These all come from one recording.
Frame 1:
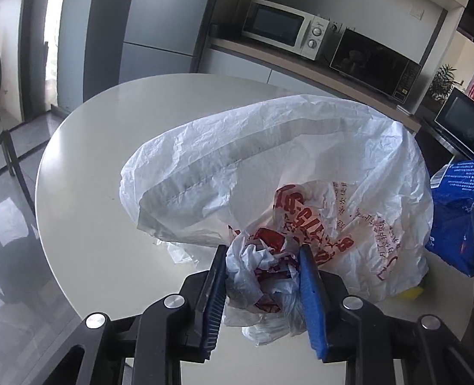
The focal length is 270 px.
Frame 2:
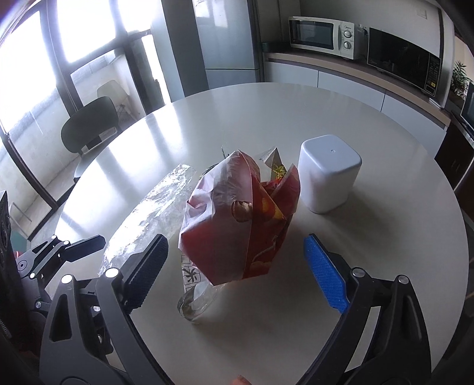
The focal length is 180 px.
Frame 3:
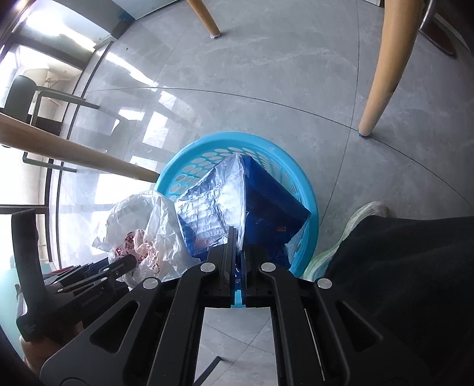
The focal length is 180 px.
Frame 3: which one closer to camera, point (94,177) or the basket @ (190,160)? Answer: The basket @ (190,160).
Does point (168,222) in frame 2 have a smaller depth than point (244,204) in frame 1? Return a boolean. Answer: False
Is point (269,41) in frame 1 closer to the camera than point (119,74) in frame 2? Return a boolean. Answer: True
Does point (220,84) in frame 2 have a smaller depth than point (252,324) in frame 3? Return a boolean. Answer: False
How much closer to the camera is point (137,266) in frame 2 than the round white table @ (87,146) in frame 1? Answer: 218 mm.
